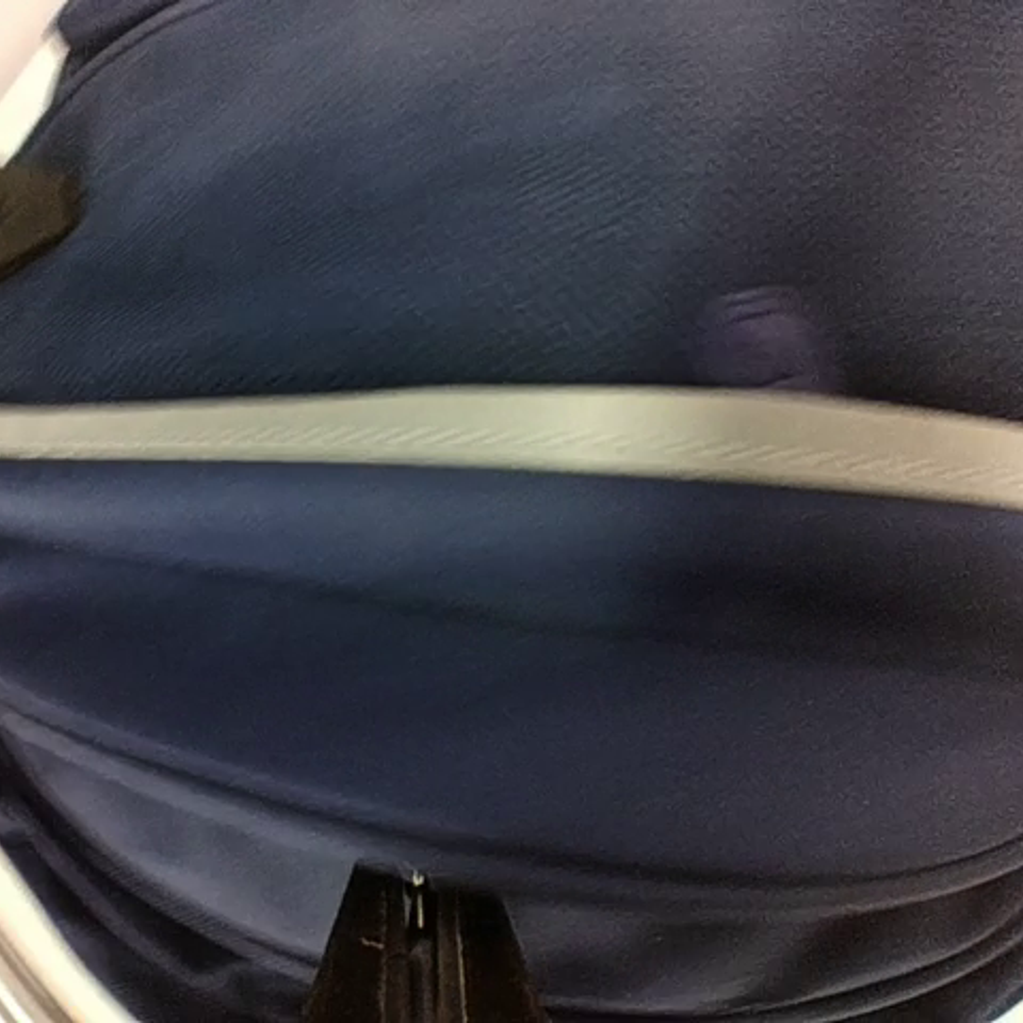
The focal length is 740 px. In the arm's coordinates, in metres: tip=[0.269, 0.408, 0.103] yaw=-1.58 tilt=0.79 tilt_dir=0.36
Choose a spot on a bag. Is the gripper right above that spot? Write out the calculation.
Bag: pixel (542, 459)
Where the gripper would land: (461, 880)
Offset right in the image ≈ 0.015 m
Offset up in the image ≈ 0.055 m
Image right, in the arm's axes = (cos(yaw), sin(yaw)) = (cos(-1.58), sin(-1.58)) = (-0.009, -1.000)
Image up, in the arm's axes = (-sin(yaw), cos(yaw)) = (1.000, -0.009)
Move = offset right × image right + offset up × image up = 0.015 × (-0.009, -1.000) + 0.055 × (1.000, -0.009) = (0.055, -0.015) m
Goal = tip + move = (0.269, 0.408) + (0.055, -0.015) = (0.324, 0.393) m
Distance to move = √(0.055² + (-0.015)²) = 0.057 m
Lined up (within 0.02 m)? 0.057 ≥ 0.02, so no
